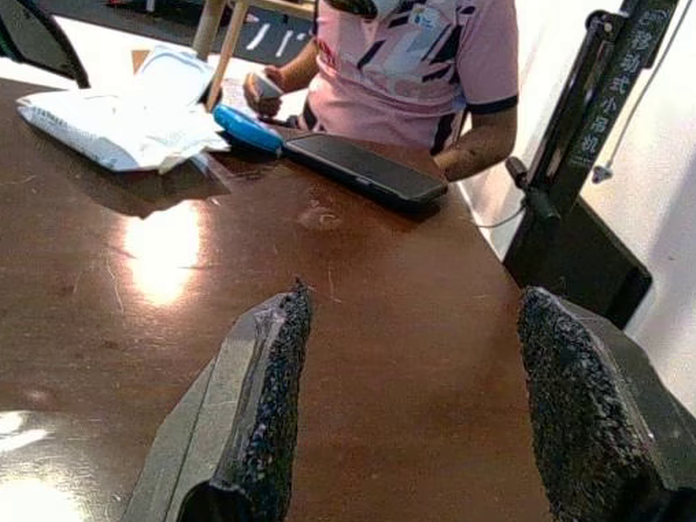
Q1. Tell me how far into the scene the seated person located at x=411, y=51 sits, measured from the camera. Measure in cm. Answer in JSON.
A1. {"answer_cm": 88.6}

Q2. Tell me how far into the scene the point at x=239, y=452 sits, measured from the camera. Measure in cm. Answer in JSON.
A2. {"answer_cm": 7.1}

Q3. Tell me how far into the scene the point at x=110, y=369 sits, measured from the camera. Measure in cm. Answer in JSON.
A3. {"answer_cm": 27.5}

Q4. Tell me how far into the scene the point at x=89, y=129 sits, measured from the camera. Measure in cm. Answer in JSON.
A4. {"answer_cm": 43.5}

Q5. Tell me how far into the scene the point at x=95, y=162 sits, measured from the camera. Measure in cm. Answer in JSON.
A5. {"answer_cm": 45.7}

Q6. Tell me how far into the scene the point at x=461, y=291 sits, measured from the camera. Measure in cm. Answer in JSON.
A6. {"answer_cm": 41.6}

